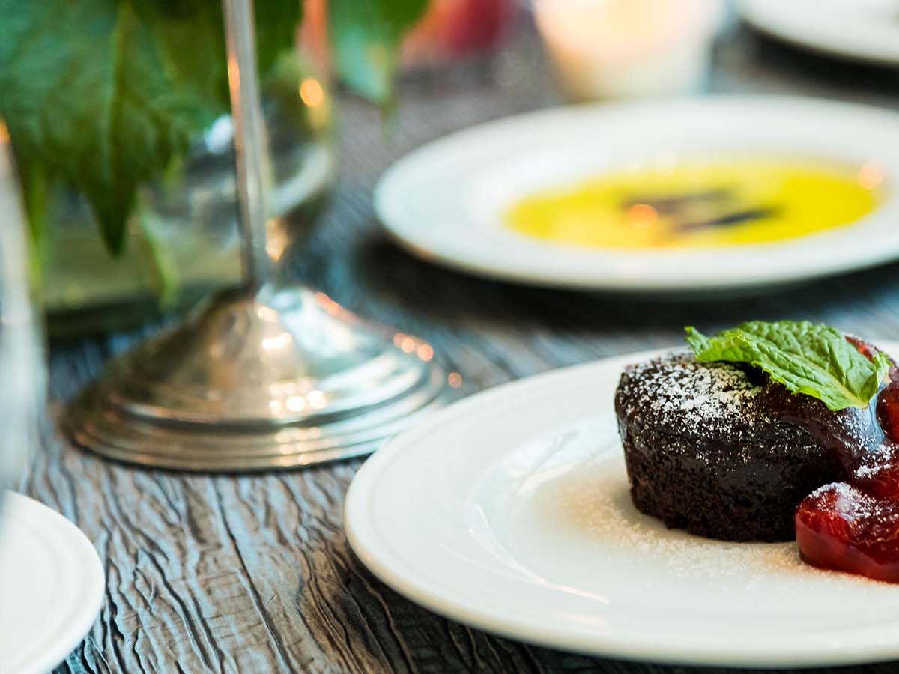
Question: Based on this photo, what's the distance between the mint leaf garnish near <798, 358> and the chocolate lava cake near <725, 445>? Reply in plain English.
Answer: 2.7 cm

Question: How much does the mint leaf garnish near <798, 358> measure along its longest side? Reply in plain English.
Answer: It measures roughly 4.8 cm.

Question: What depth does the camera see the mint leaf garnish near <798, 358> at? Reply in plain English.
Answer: The depth is 55.2 cm.

